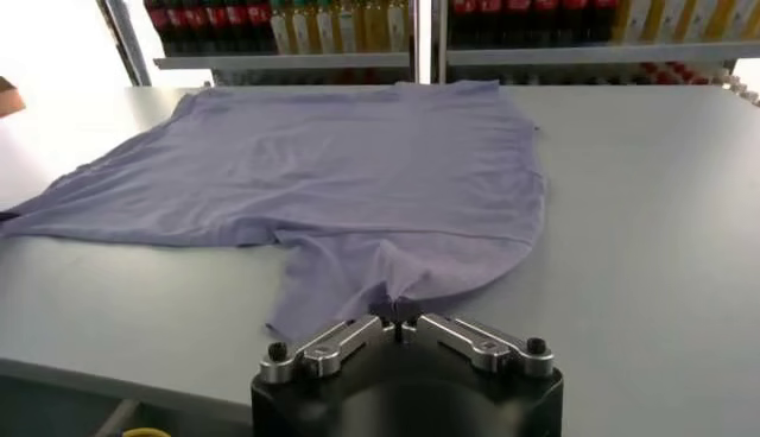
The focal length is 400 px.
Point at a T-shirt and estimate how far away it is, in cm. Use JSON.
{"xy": [346, 166], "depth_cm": 45.8}
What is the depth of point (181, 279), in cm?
32.6
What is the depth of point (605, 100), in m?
0.568
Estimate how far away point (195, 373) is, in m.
0.254
